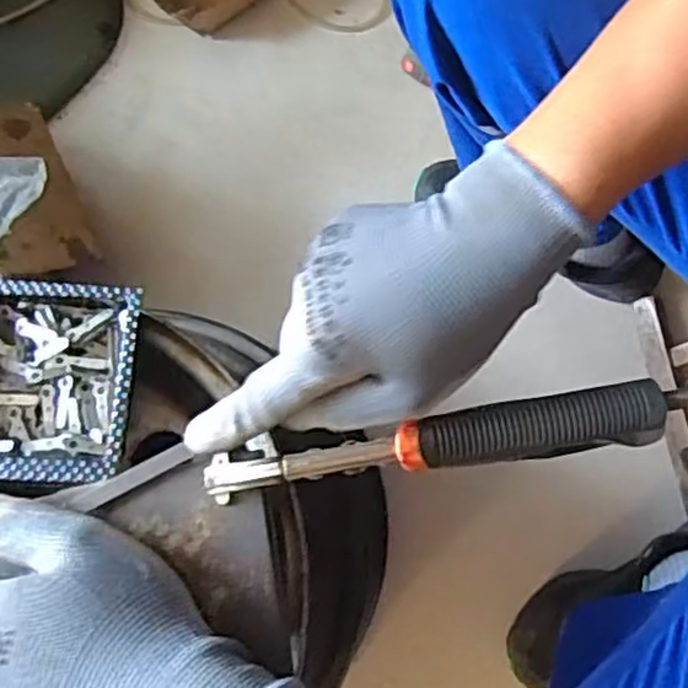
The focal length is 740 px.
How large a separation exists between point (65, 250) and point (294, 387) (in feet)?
1.72

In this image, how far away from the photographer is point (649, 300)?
761 millimetres

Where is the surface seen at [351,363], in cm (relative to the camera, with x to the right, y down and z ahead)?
(0.5, 0.6, 29.2)

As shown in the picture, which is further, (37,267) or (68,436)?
(37,267)

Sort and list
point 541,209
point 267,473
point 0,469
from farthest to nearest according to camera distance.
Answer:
1. point 0,469
2. point 267,473
3. point 541,209

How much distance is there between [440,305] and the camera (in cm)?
28.8

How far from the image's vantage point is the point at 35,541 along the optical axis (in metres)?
0.32

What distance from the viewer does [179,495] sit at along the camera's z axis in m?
0.35

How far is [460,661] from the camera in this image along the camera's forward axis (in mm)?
790

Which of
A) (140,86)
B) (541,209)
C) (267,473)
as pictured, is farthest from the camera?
(140,86)

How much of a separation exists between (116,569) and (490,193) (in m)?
0.20

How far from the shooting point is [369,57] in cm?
82.2

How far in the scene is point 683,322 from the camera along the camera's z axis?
74.1 cm

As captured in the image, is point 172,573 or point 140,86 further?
point 140,86

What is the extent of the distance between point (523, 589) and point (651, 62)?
0.64m

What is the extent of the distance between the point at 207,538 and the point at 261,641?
47 millimetres

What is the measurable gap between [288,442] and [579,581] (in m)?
0.49

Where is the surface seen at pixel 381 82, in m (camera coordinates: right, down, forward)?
(0.044, -0.300, 0.819)

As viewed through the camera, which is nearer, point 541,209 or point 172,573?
point 541,209

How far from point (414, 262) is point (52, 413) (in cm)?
29.3

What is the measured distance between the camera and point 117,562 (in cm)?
31.7

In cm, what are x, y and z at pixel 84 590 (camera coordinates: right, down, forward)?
(-9.1, 8.7, 30.8)

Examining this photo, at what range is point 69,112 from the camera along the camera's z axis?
0.89m
